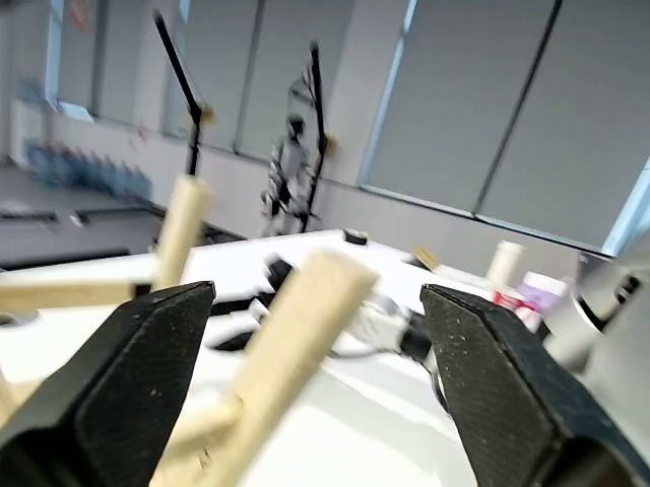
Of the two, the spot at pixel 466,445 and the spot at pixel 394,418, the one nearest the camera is the spot at pixel 466,445.
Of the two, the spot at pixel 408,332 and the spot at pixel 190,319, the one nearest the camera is the spot at pixel 190,319.
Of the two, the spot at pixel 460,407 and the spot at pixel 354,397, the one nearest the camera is the spot at pixel 460,407.
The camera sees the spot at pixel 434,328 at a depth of 3.5 in.
